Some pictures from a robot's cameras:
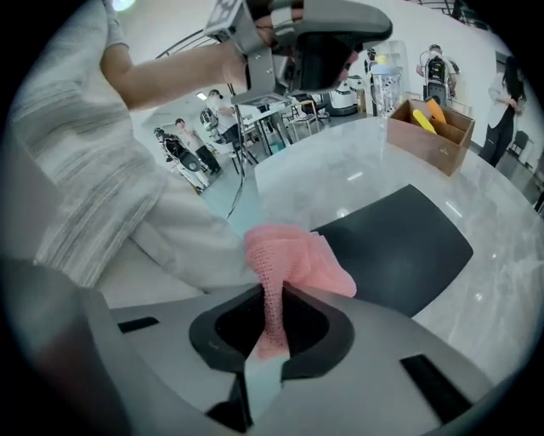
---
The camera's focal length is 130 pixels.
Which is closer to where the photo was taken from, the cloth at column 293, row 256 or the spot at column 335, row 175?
cloth at column 293, row 256
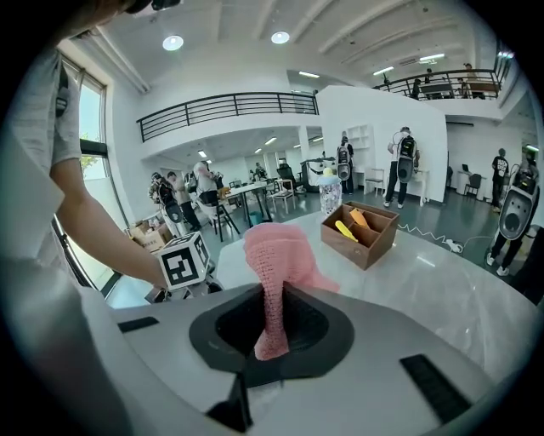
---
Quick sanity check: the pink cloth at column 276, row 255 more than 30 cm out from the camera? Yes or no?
No
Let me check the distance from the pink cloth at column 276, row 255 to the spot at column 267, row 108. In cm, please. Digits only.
498.2
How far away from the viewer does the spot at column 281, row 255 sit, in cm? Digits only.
10.6
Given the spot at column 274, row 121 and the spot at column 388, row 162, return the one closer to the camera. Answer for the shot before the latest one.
spot at column 388, row 162
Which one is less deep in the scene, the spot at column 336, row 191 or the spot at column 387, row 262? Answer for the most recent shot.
spot at column 387, row 262
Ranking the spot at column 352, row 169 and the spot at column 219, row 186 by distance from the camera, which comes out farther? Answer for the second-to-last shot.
spot at column 219, row 186
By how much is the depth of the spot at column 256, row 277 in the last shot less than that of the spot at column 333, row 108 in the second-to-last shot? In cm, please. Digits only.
212.0
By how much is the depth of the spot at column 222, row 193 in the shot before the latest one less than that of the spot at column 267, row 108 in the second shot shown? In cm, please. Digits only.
134.8
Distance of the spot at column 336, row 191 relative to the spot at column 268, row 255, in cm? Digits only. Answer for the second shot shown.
48.3
